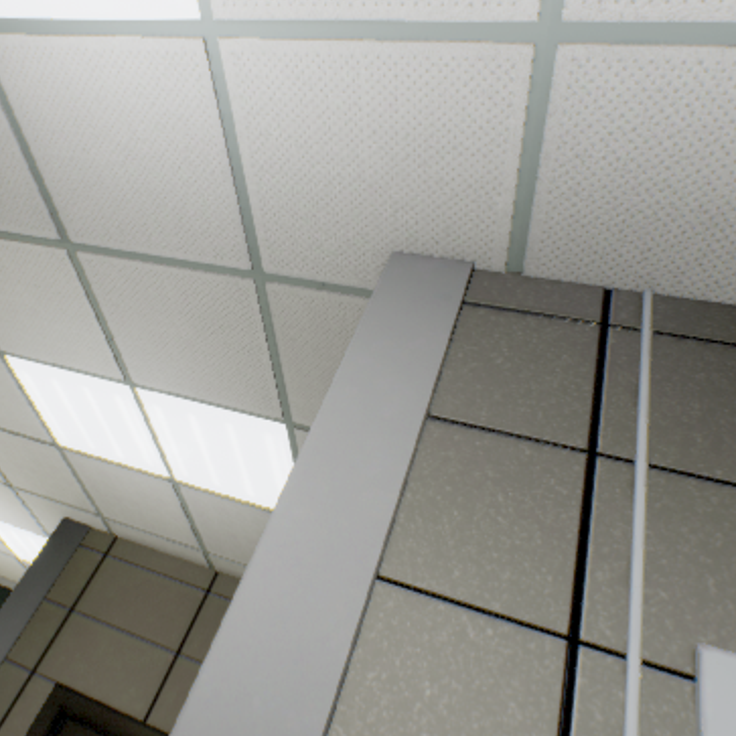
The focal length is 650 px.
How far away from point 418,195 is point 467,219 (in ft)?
0.59

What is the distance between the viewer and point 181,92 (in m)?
2.12

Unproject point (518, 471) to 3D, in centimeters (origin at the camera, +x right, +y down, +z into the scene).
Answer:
(37, 26, 176)

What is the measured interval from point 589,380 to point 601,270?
432mm

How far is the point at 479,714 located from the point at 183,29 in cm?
204

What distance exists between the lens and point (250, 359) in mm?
3103

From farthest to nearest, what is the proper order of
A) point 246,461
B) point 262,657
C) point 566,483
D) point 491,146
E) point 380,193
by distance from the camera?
point 246,461 → point 380,193 → point 491,146 → point 566,483 → point 262,657

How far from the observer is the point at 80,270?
9.91 ft

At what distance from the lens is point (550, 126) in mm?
1884

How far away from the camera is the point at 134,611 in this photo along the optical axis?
5.09 m

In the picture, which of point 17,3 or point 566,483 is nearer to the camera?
point 566,483

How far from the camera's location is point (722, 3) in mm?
1569

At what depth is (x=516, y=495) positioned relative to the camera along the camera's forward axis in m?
1.71

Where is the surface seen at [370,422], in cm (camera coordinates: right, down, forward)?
(-1, 15, 184)

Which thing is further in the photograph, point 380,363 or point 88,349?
point 88,349

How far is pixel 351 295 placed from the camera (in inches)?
103

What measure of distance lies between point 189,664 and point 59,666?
1.01 metres

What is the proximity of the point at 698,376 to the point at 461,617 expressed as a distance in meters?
1.00

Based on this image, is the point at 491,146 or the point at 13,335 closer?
the point at 491,146

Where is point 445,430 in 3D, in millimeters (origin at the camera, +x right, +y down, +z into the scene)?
(201, 168, 1856)

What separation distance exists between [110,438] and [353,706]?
3312mm

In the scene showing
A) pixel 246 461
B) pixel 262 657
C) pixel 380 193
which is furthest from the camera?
pixel 246 461

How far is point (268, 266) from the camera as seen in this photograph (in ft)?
8.56
